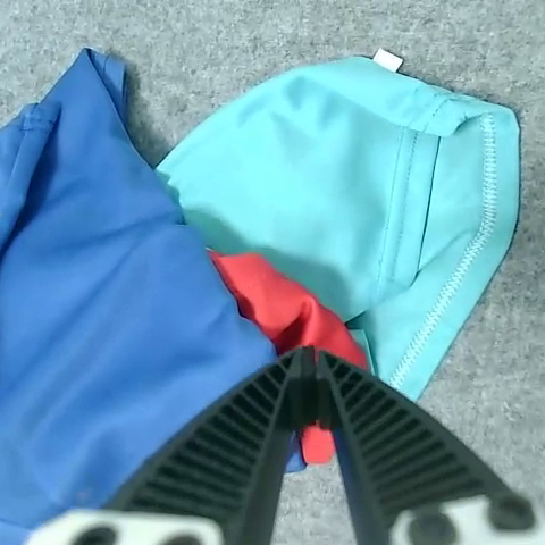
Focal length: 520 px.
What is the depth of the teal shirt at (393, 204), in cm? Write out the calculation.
True size ≈ 13.3 cm
Edges: (247, 92), (490, 278)
Apparent size = √((490 − 247)² + (278 − 92)²) = 306 px
Distance = focal length × true size / apparent size = 520 × 13.3 / 306 = 22.6 cm
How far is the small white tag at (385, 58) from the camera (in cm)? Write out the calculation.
True size ≈ 1.2 cm
Edges: (375, 53), (400, 66)
Apparent size = √((400 − 375)² + (66 − 53)²) = 28 px
Distance = focal length × true size / apparent size = 520 × 1.2 / 28 = 22.3 cm
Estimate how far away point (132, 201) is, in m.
0.218
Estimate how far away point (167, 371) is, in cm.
18.8
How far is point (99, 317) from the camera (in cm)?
20.0
